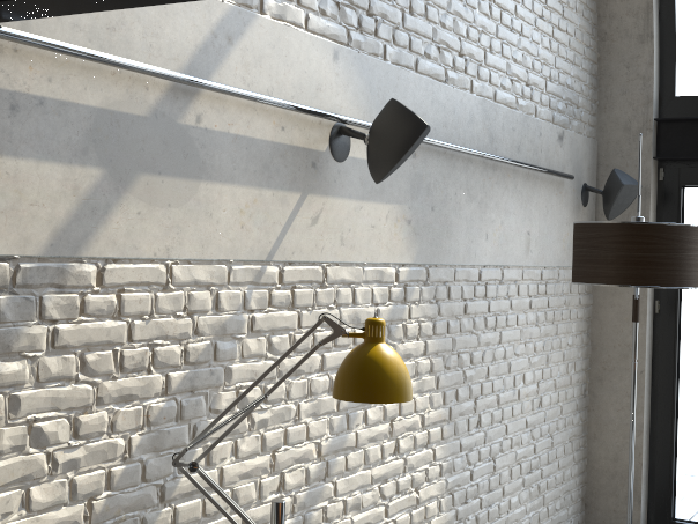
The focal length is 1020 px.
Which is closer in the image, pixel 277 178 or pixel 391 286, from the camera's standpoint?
pixel 277 178

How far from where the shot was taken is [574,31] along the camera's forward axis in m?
5.83

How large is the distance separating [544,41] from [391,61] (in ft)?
5.64

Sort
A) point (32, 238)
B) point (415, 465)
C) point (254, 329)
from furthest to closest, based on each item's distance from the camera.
1. point (415, 465)
2. point (254, 329)
3. point (32, 238)

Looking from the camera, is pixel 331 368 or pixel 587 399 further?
pixel 587 399

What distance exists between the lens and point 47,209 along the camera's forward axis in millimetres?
2522

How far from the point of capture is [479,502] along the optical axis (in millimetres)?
4847

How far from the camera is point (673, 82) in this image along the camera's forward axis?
6.11 meters

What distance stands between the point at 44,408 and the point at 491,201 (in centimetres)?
279

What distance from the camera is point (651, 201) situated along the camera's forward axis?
6.08m

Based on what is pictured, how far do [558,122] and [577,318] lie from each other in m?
1.20

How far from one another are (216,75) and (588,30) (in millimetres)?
3587

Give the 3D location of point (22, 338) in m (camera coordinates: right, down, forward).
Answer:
(-0.78, 0.18, 2.47)

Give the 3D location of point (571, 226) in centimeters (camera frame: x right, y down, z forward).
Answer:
(129, -21, 586)

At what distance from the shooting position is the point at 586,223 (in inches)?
171

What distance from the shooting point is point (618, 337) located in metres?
6.16

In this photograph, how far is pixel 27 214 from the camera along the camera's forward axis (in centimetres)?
247

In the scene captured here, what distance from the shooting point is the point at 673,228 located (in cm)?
418

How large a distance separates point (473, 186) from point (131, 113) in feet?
7.33

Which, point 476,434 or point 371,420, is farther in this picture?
point 476,434

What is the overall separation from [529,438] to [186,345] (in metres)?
2.87

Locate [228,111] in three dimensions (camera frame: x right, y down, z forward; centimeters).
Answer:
(-37, -46, 311)

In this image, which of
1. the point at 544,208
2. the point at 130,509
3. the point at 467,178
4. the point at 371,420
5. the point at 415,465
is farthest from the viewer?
the point at 544,208
